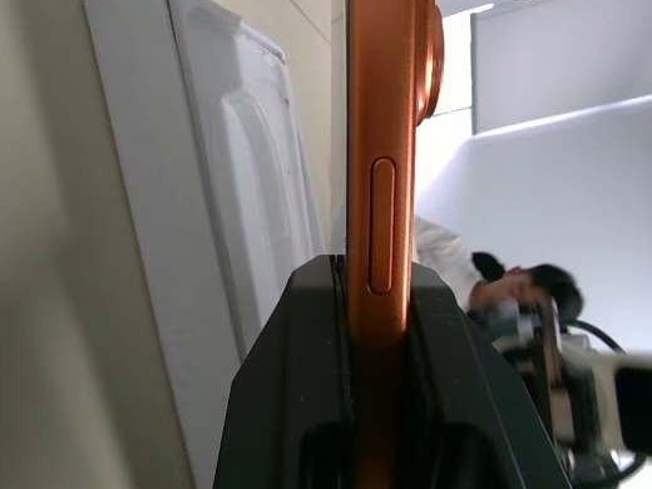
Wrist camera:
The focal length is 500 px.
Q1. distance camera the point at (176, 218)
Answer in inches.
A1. 5.4

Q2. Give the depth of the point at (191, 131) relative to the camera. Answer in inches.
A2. 5.5

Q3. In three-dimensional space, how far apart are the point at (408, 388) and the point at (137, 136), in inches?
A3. 4.0

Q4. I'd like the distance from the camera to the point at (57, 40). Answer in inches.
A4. 4.5

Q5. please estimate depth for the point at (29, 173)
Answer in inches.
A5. 3.9

